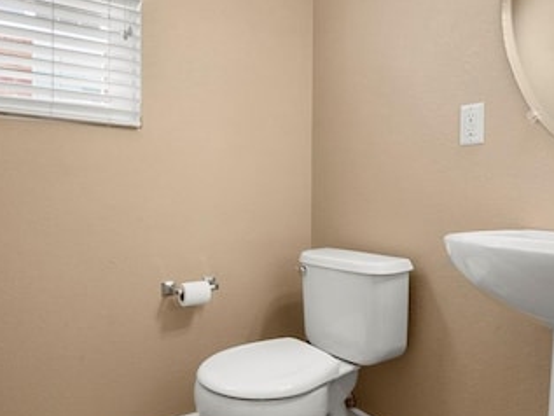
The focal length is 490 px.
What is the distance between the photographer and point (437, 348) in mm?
1581

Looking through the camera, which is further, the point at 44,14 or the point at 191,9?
the point at 191,9

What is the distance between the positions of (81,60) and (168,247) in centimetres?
69

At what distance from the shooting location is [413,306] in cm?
165

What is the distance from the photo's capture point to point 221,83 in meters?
1.83

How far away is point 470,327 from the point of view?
58.0 inches

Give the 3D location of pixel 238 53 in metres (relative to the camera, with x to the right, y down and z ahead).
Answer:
(-0.15, -0.60, 1.86)

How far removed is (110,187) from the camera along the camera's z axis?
161 cm

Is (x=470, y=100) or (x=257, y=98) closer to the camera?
(x=470, y=100)

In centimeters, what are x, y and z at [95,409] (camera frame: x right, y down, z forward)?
(-61, 67, 161)

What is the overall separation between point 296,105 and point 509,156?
2.99 ft

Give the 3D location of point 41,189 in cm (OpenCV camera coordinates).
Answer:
(-74, -6, 149)

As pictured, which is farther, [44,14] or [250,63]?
[250,63]

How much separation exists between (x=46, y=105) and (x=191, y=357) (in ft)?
3.29

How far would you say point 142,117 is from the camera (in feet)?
5.43

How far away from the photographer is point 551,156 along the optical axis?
127cm

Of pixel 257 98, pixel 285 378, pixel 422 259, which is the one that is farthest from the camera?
pixel 257 98

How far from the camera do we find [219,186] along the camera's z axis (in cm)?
183

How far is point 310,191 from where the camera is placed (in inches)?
81.3

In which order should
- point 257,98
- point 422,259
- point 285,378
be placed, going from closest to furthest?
point 285,378, point 422,259, point 257,98

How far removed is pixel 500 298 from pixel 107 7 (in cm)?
144

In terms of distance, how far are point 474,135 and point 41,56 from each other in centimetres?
133

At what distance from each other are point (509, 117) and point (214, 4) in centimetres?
111
